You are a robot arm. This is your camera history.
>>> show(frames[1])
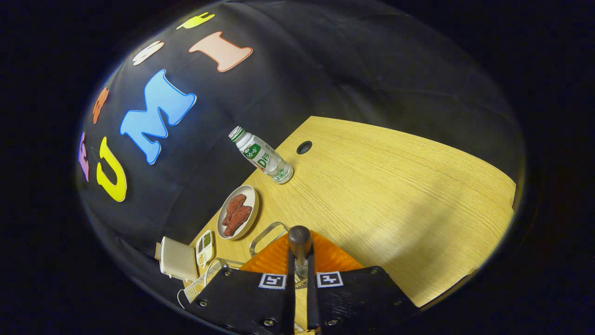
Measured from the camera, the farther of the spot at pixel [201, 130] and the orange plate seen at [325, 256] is the spot at pixel [201, 130].
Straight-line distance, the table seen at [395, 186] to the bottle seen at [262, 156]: 286 mm.
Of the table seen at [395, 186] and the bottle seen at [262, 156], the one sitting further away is the bottle.
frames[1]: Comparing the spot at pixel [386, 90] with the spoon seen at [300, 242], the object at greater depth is the spot at pixel [386, 90].
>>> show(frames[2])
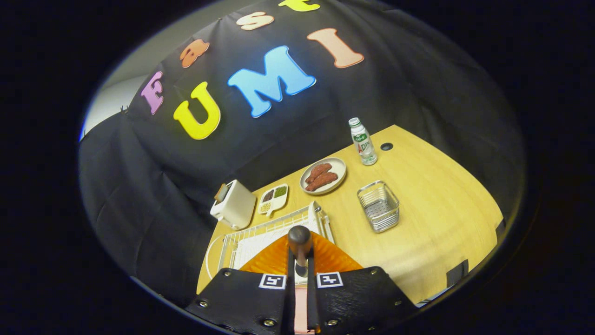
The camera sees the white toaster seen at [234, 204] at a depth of 571 mm.
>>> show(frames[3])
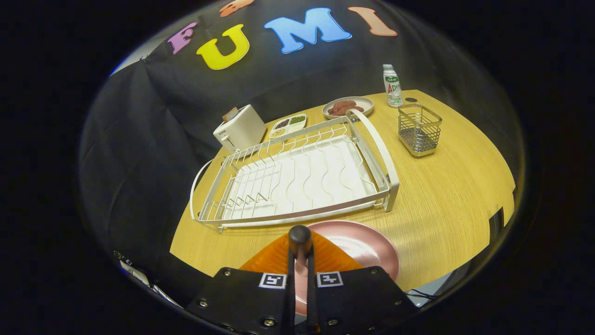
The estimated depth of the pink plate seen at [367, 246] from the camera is 176 mm.
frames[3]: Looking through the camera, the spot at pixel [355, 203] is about 177 mm away.
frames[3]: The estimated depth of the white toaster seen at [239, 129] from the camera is 476 mm.
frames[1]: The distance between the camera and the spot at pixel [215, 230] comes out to 465 mm.
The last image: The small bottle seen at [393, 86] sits 372 mm from the camera.
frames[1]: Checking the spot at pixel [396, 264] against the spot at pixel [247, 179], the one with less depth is the spot at pixel [396, 264].
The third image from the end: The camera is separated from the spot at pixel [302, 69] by 504 mm.
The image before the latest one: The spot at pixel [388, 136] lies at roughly 620 mm from the camera.
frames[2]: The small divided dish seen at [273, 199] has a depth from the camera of 645 mm.
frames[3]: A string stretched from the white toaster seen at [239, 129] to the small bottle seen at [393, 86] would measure 570 mm.
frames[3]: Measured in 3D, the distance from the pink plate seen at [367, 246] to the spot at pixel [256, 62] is 830 mm.
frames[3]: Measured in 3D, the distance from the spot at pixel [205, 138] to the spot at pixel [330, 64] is 869 mm.
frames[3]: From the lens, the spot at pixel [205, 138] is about 822 mm away.
